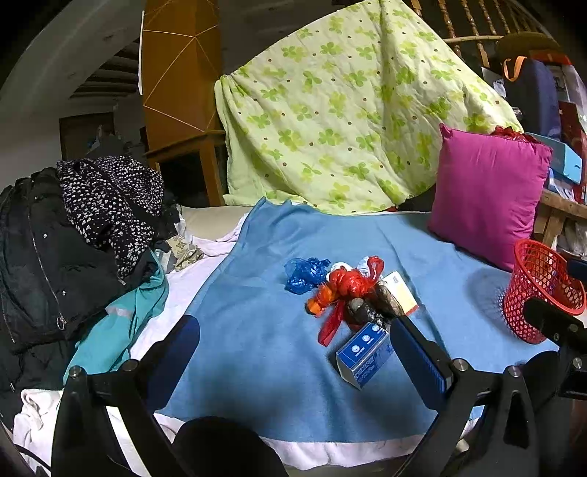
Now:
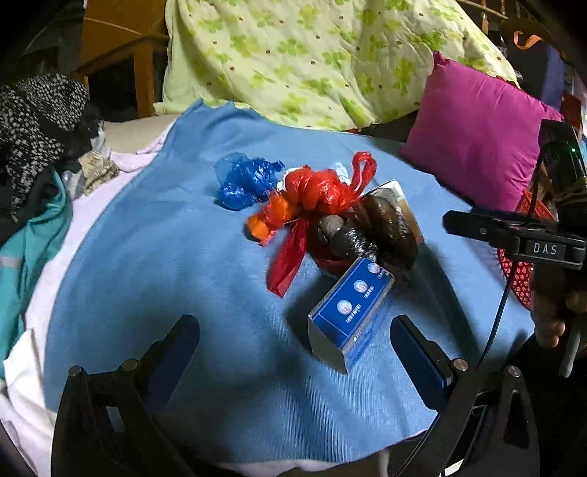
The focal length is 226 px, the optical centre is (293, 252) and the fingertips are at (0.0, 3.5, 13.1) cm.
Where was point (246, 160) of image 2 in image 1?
[305, 262]
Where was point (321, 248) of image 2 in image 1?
[350, 318]
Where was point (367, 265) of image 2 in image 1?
[372, 326]
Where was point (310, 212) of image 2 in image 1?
[344, 296]
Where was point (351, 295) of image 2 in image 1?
[360, 342]
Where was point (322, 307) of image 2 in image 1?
[344, 348]
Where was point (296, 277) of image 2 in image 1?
[335, 335]
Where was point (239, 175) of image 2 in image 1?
[301, 272]
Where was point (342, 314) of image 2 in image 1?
[353, 352]
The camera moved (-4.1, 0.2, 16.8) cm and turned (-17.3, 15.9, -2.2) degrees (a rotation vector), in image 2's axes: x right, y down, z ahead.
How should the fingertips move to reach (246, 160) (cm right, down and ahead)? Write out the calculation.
Match in image 1: (305, 262)
Lens distortion: too large to triangulate
Estimated depth ≈ 27.7 cm
Right of the camera ≈ -6.2 cm
Down from the camera ≈ -12.2 cm
Offset = (right, down, depth) - fingertips = (-6.2, -12.2, 27.7) - (0.0, 3.5, 13.1) = (-6.2, -15.7, 14.6) cm
If I closed now, would that point be between the fingertips? no
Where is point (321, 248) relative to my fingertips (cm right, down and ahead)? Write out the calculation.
Match in image 1: (350, 318)
Lens distortion: too large to triangulate
Estimated depth ≈ 25.9 cm
Right of the camera = (x - centre x) * depth / focal length = (321 - 293) * 25.9 / 226 = 3.2 cm
Down from the camera = (y - centre y) * depth / focal length = (248 - 252) * 25.9 / 226 = -0.5 cm
Offset = (right, down, depth) - fingertips = (3.2, -0.5, 25.9) - (0.0, 3.5, 13.1) = (3.2, -4.0, 12.8) cm
If I closed now, would that point be between the fingertips? no
